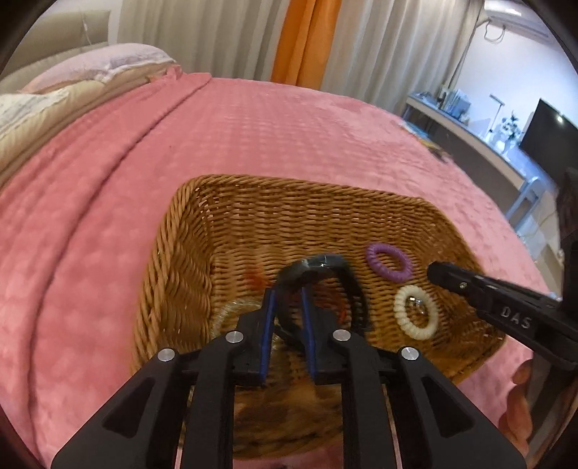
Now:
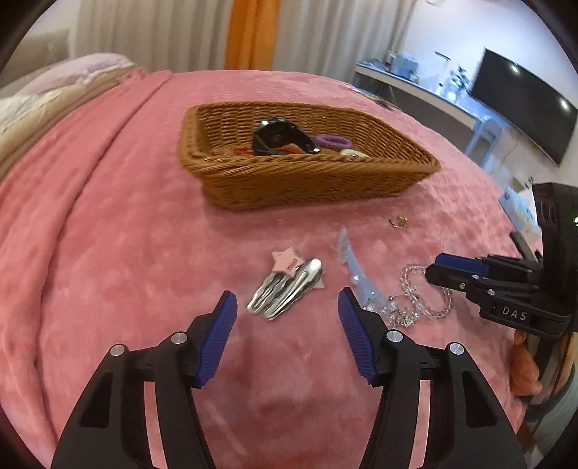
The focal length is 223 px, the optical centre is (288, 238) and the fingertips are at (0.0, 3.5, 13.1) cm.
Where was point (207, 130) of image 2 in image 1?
[207, 221]
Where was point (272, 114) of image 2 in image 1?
[310, 206]
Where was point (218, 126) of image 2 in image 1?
[226, 214]
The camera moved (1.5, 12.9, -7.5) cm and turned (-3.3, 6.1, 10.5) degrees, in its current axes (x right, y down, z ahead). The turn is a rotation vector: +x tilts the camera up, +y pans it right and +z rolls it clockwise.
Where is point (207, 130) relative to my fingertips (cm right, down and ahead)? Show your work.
In image 1: (207, 221)
Lens distortion: too large to triangulate
Depth by eye ≈ 24.7 cm
Right of the camera ≈ -10.4 cm
Down from the camera ≈ -13.9 cm
Offset = (right, down, depth) − fingertips = (-10.4, -13.9, 24.7) − (0.0, 3.5, 13.1) = (-10.4, -17.4, 11.6) cm
Would the fingertips close on that exact spot? no
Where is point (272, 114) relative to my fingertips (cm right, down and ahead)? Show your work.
In image 1: (310, 206)
Lens distortion: too large to triangulate
Depth by eye ≈ 27.5 cm
Right of the camera ≈ -2.3 cm
Down from the camera ≈ -17.3 cm
Offset = (right, down, depth) − fingertips = (-2.3, -17.3, 27.5) − (0.0, 3.5, 13.1) = (-2.3, -20.8, 14.4) cm
Would the fingertips close on that exact spot? no
